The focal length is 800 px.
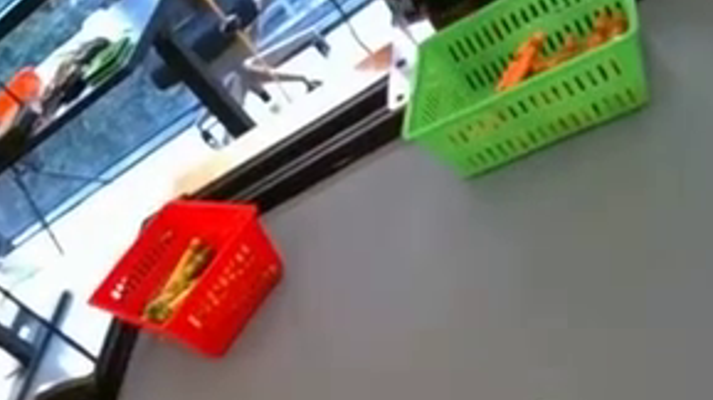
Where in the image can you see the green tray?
[529, 58]

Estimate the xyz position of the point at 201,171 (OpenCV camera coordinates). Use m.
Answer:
(-0.164, -0.028, 0.851)

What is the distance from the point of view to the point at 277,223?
0.67 meters

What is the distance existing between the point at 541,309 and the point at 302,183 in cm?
31.1

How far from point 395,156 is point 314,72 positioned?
2.47 meters

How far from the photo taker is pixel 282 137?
0.76 metres

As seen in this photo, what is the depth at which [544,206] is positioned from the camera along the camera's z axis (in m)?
0.47

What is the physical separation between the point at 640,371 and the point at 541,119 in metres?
0.19

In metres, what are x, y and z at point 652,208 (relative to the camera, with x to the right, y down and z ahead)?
(0.154, 0.006, 0.421)

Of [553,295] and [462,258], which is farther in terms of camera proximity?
[462,258]

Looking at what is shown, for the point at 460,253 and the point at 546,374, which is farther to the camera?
the point at 460,253

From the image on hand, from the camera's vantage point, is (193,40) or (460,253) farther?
(193,40)

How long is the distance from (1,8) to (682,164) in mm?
3420

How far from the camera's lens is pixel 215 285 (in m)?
0.57

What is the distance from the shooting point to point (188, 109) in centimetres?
355.6

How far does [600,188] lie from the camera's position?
0.46m

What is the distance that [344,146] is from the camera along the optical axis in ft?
2.17

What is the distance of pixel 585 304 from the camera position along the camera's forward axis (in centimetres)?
40.0
